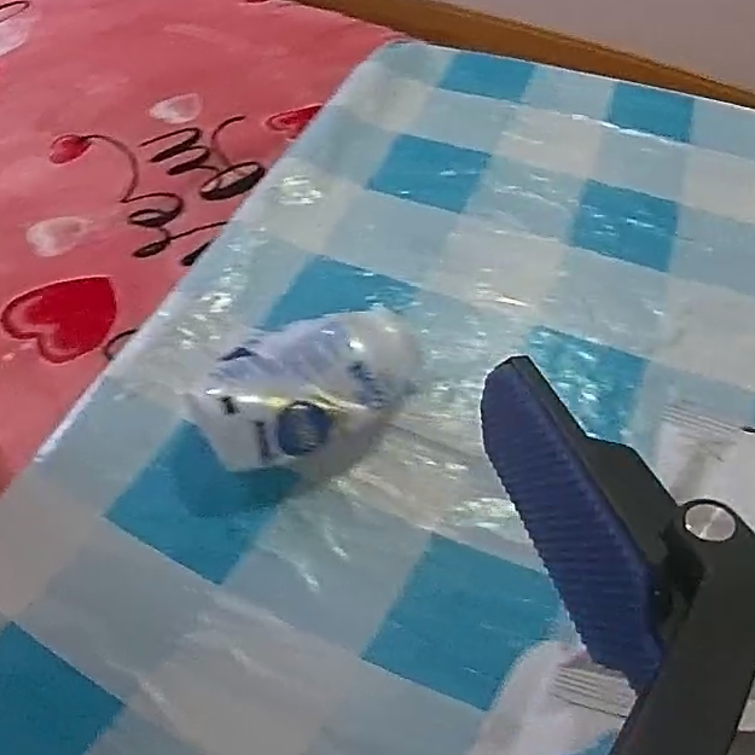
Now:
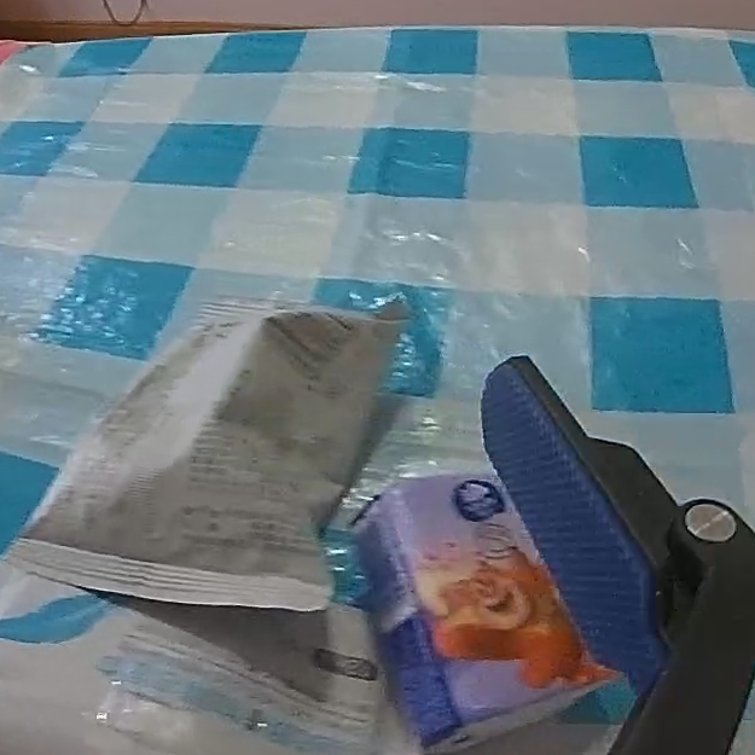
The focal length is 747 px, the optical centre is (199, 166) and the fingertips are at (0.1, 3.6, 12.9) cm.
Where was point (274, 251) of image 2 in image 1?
[717, 355]
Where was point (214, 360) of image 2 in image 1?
[733, 487]
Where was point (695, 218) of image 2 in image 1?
out of view
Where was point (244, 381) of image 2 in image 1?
out of view
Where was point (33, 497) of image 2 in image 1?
[533, 608]
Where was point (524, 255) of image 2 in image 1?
out of view
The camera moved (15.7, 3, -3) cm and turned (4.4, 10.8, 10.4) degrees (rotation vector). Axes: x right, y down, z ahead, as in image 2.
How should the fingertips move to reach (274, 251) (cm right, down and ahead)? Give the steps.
Match in image 1: (717, 355)
Lens distortion: too large to triangulate
Depth ~ 32.7 cm
Right of the camera = (x - centre x) * depth / focal length = (274 - 199) * 32.7 / 747 = 3.3 cm
Down from the camera = (y - centre y) * depth / focal length = (251 - 166) * 32.7 / 747 = 3.7 cm
From the fingertips = (right, down, depth) - fingertips = (3.3, 3.7, 32.7) - (0.1, 3.6, 12.9) = (3.2, 0.1, 19.8) cm
Between the fingers? no
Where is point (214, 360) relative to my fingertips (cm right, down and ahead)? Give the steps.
Match in image 1: (733, 487)
Lens distortion: too large to triangulate
Depth ~ 23.6 cm
Right of the camera ~ 0.5 cm
Down from the camera ~ 6.3 cm
From the fingertips = (right, down, depth) - fingertips = (0.5, 6.3, 23.6) - (0.1, 3.6, 12.9) = (0.4, 2.7, 10.7) cm
Between the fingers? no
